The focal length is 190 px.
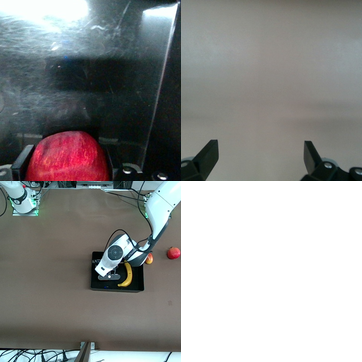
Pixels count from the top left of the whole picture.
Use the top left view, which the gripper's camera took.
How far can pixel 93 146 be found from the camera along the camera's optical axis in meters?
0.133

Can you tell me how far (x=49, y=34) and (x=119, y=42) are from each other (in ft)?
0.198

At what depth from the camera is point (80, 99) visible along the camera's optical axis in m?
0.173

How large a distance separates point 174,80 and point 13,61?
14.0cm

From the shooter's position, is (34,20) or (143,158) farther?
(143,158)

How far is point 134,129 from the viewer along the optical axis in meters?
0.187

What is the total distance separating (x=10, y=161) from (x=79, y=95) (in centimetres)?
9.7

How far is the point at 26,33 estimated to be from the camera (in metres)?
0.152

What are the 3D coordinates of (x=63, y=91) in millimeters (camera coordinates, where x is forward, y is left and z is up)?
(169, 25, -1)

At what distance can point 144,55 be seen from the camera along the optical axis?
0.549ft

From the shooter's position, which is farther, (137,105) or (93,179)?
(137,105)

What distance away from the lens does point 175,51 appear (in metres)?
0.162

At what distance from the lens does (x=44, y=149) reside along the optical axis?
0.127 meters

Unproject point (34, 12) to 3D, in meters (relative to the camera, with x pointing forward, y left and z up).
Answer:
(0.147, 0.046, 0.063)

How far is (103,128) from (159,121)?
5.3 centimetres

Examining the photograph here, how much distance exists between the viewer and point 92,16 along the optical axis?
153mm

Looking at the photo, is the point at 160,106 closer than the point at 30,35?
No

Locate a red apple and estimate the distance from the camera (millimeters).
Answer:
[66, 162], 113 millimeters
